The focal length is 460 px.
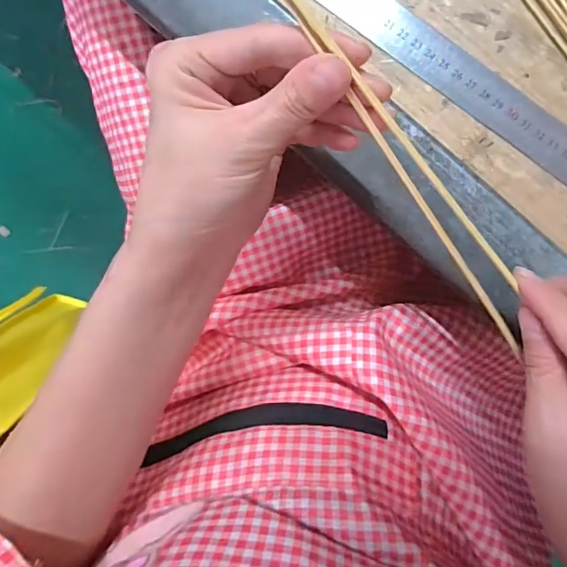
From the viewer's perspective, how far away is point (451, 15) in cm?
23.9

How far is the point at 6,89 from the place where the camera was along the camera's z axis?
3.387 ft

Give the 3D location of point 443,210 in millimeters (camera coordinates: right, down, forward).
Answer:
(94, -43, 259)

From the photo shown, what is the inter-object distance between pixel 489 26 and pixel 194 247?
0.21 meters

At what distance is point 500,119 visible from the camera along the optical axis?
0.24 meters

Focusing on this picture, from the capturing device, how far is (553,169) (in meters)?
0.25

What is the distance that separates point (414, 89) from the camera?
25.0 centimetres

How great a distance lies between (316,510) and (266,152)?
0.22 metres

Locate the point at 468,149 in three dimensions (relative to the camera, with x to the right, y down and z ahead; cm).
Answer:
(10.9, -7.9, 25.2)

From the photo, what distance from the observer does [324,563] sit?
252 mm

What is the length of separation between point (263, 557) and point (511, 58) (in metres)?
0.29

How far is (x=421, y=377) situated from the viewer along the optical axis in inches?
14.04

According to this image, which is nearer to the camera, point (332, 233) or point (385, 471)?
point (385, 471)

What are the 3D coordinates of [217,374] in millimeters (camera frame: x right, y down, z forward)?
(-46, 64, 386)

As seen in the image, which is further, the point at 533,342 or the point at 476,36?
the point at 476,36

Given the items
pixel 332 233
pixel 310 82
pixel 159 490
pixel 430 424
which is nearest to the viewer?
pixel 310 82

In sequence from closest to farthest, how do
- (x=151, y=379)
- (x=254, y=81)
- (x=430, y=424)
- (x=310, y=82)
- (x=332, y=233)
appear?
(x=310, y=82) < (x=254, y=81) < (x=151, y=379) < (x=430, y=424) < (x=332, y=233)

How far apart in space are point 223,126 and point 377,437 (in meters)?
0.25

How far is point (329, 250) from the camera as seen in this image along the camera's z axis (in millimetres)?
408

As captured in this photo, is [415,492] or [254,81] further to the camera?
[415,492]

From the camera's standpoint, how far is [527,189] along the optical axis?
252mm

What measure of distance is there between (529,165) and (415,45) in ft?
0.32
